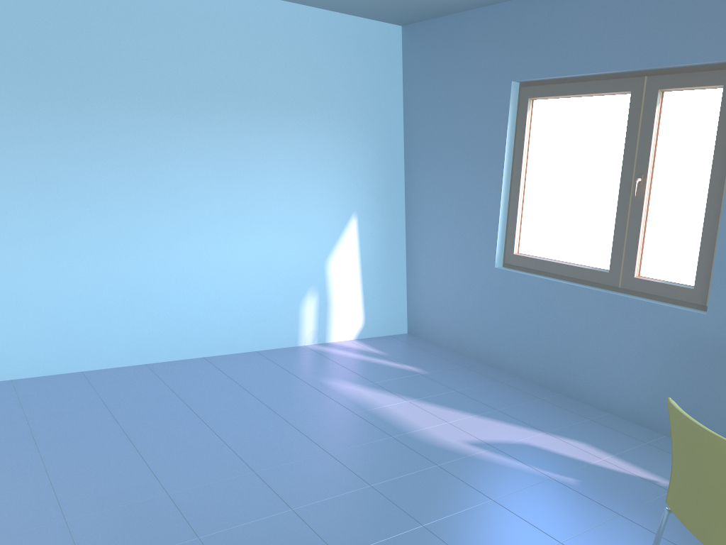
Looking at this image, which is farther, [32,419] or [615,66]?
[615,66]

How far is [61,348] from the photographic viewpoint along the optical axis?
3.87 metres

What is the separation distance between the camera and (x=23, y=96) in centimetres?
360

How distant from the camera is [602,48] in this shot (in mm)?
3639

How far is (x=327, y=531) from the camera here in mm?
2396

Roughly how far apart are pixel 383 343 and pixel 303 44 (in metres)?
2.33

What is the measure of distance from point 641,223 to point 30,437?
11.2 feet

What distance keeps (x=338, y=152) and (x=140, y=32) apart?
1.60m

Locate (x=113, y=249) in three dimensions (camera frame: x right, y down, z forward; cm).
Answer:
(-156, -14, 393)

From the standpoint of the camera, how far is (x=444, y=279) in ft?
16.0

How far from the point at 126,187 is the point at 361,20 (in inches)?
88.9

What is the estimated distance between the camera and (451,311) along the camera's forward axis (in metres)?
4.82

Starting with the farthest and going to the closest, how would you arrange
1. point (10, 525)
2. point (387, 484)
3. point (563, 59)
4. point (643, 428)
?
1. point (563, 59)
2. point (643, 428)
3. point (387, 484)
4. point (10, 525)

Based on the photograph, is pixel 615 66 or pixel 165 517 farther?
pixel 615 66

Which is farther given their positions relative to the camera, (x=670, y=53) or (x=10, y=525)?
(x=670, y=53)

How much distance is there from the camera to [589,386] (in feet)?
12.6

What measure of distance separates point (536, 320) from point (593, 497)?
1550mm

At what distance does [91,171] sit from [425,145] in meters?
2.46

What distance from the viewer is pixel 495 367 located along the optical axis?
14.7ft

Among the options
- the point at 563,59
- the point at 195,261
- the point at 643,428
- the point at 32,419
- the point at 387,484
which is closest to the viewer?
the point at 387,484

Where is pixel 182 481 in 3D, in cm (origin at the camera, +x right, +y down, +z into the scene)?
(-77, 90, 270)

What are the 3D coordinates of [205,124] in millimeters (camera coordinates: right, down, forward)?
(-1057, -991, 4215)

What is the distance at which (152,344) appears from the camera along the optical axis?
13.7 ft
